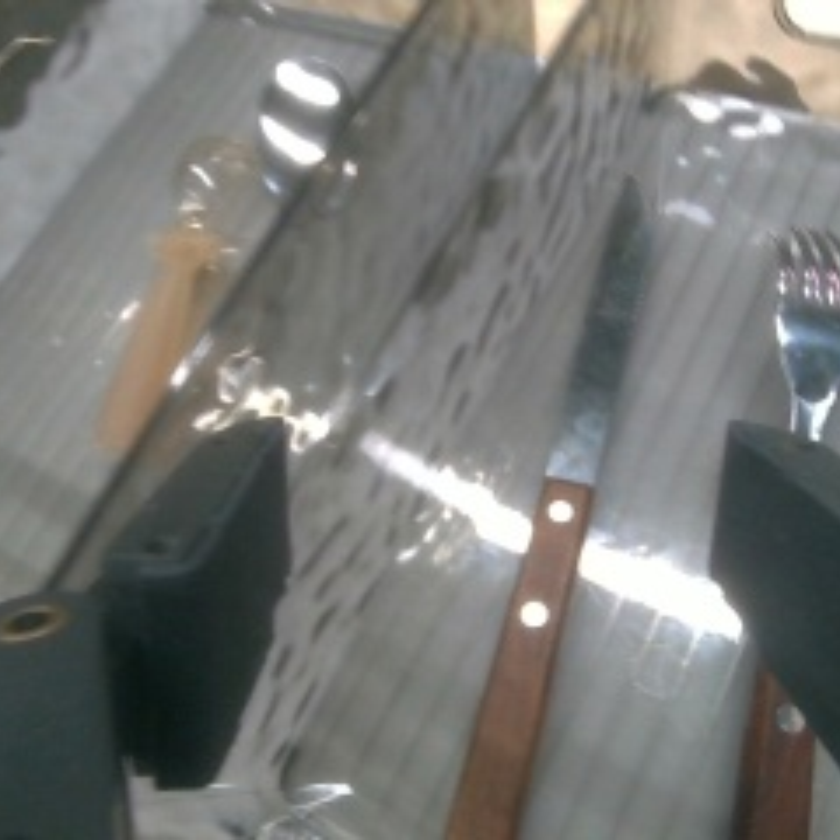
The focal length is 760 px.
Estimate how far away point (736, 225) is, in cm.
23.9
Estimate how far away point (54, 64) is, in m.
0.269
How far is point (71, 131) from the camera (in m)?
0.285
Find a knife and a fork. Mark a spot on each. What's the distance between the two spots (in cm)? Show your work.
Knife: pixel (558, 579), depth ≈ 19.9 cm
Fork: pixel (813, 330), depth ≈ 21.5 cm
Gap across the image ≈ 10.1 cm
Depth gap = 21.5 − 19.9 = 1.6 cm
Straight-line distance = √(gap across the image² + depth gap²) = √(10.1² + 1.6²) = 10.2 cm
